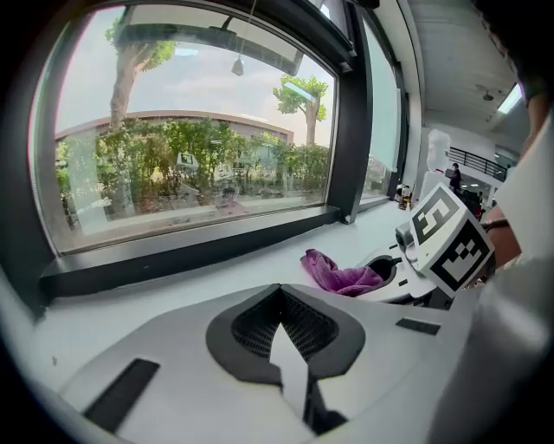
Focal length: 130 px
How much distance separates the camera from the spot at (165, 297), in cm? 15.0 cm
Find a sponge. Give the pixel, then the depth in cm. This image doesn't seem to have a sponge in it.
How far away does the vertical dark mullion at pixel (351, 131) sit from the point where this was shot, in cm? 38.5 cm
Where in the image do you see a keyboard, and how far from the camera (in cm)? I can't spot any keyboard.
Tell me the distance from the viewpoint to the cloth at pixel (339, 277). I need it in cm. 16.8 cm
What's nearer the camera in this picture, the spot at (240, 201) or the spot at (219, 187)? the spot at (219, 187)
